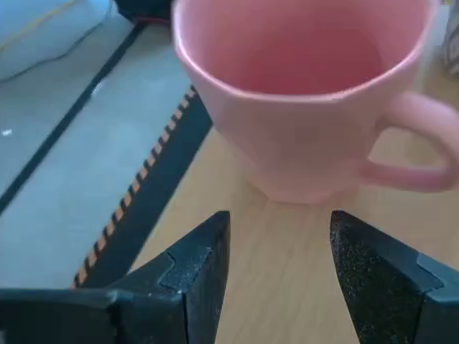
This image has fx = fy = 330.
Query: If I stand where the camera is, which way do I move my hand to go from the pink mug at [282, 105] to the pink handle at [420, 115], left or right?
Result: right
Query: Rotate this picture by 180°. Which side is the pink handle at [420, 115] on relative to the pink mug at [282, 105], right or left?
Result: left
